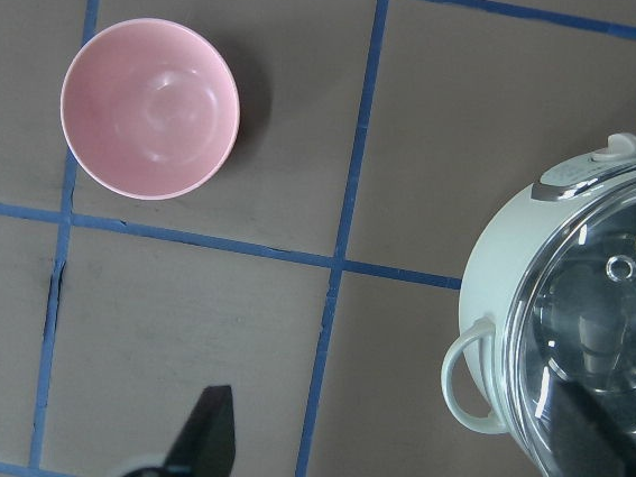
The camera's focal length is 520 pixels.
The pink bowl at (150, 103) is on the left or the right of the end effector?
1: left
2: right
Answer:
1
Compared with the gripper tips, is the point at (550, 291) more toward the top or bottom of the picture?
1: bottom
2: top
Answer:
2
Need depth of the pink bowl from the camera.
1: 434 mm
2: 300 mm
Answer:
1
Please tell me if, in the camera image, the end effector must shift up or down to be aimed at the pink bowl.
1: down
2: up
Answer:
2
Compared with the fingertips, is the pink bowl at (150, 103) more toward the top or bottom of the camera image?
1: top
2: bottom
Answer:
1
